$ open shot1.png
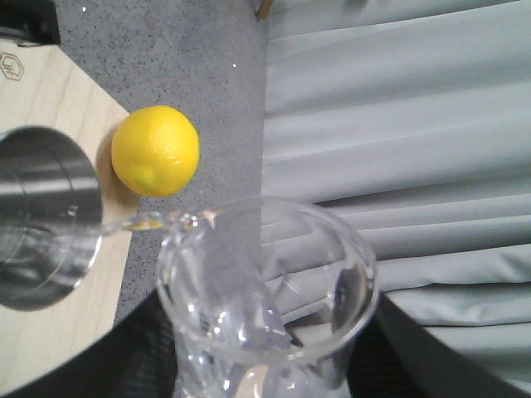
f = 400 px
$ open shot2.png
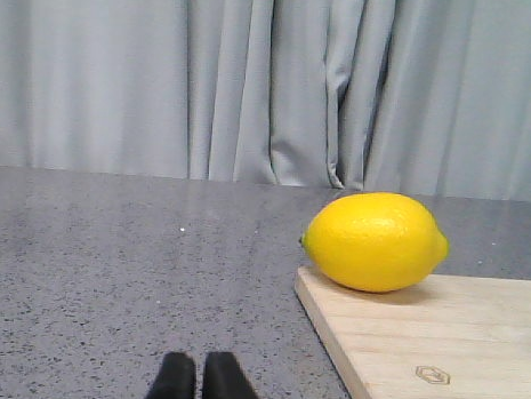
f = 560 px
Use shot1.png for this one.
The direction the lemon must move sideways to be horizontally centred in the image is right.
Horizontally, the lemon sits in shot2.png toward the right.
